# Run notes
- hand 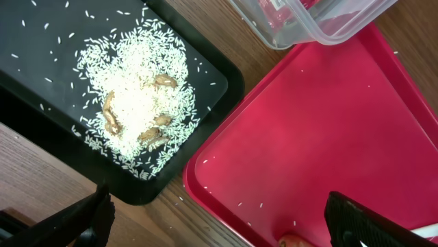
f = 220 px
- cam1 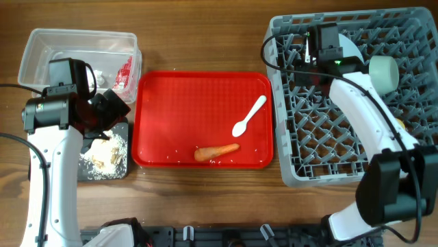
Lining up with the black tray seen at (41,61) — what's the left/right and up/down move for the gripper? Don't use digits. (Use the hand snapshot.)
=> Left: one hundred eighty-eight millimetres; up: twenty-nine millimetres.
